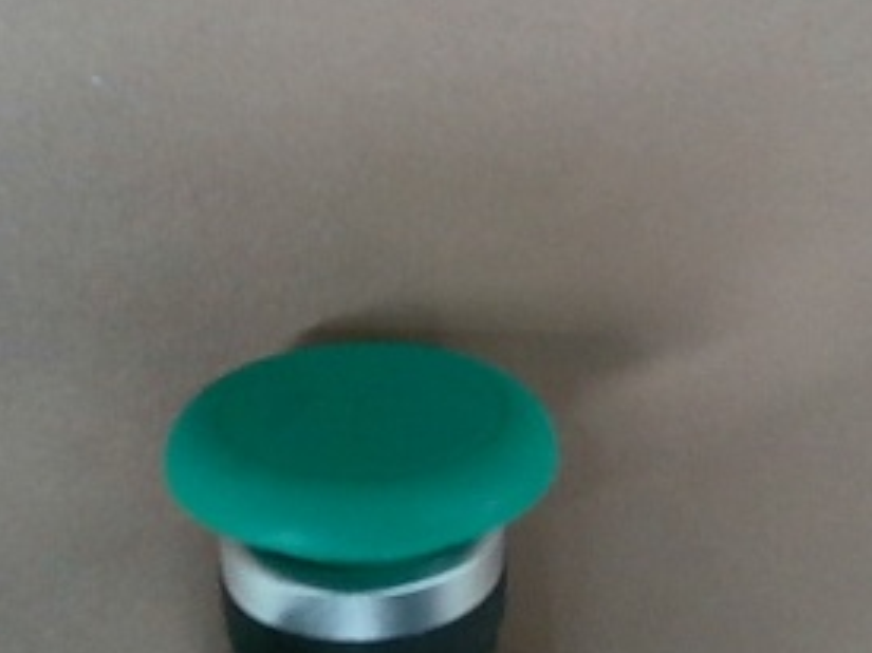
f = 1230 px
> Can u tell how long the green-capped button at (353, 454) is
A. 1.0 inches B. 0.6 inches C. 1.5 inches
C.
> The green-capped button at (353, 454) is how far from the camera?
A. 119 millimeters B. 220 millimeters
A.
